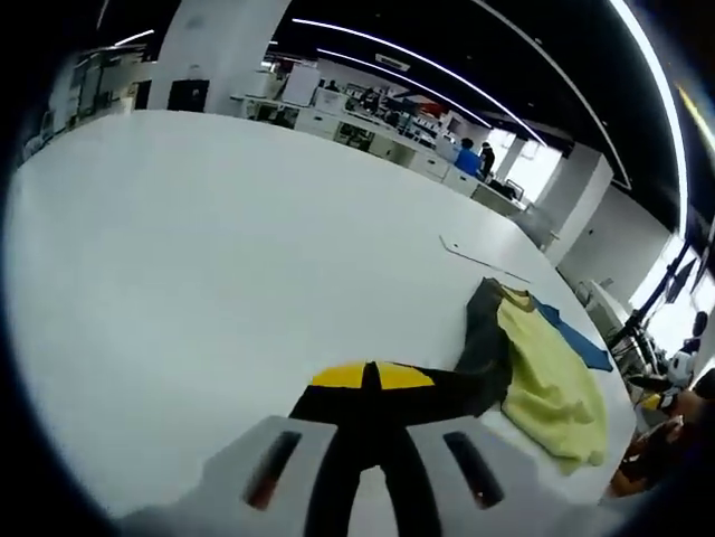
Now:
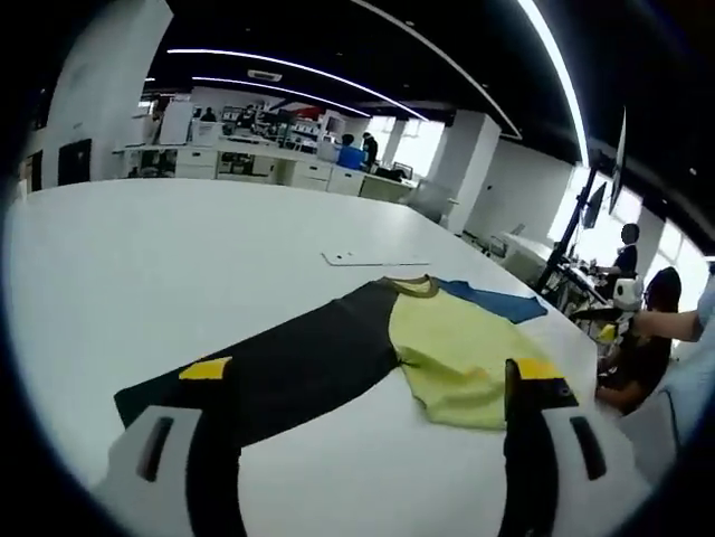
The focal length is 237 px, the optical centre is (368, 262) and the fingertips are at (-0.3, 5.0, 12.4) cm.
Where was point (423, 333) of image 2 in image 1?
[518, 339]
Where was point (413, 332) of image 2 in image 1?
[511, 334]
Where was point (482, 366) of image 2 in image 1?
[558, 386]
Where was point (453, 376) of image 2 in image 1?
[533, 384]
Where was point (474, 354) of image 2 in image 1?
[553, 373]
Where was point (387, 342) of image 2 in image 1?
[490, 332]
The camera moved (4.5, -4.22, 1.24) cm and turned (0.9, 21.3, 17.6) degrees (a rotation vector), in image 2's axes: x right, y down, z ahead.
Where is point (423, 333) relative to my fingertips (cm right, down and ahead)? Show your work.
In image 1: (518, 339)
Lens distortion: significant, but it mostly cancels in the depth
Corrected for the turn = (518, 339) rotated by (-0.9, -21.3, -17.6) degrees = (429, 302)
Disparity in y = 302 - 333 = -31 px
Pixels from centre = 302 - 262 = 40 px
Depth = (focal length · move down - pixels from centre · move ahead) / disparity = (237 · (-4.22) - 40 · 1.24) / (-31) = (-1000.14 - 49.6) / (-31) = -1049.74 / (-31) = 33.9 cm
Right of the camera ≈ 8.3 cm
Down from the camera ≈ 10.8 cm
Offset = (right, down, depth) - fingertips = (8.3, 10.8, 33.9) - (-0.3, 5.0, 12.4) = (8.6, 5.8, 21.5) cm
Between the fingers? no
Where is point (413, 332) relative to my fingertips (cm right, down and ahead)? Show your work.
In image 1: (511, 334)
Lens distortion: significant, but it mostly cancels in the depth
Corrected for the turn = (511, 334) rotated by (-0.9, -21.3, -17.6) degrees = (423, 300)
Disparity in y = 300 - 332 = -32 px
Pixels from centre = 300 - 262 = 38 px
Depth = (focal length · move down - pixels from centre · move ahead) / disparity = (237 · (-4.22) - 38 · 1.24) / (-32) = (-1000.14 - 47.12) / (-32) = -1047.26 / (-32) = 32.7 cm
Right of the camera ≈ 6.6 cm
Down from the camera ≈ 10.2 cm
Offset = (right, down, depth) - fingertips = (6.6, 10.2, 32.7) - (-0.3, 5.0, 12.4) = (6.9, 5.2, 20.3) cm
Between the fingers? no
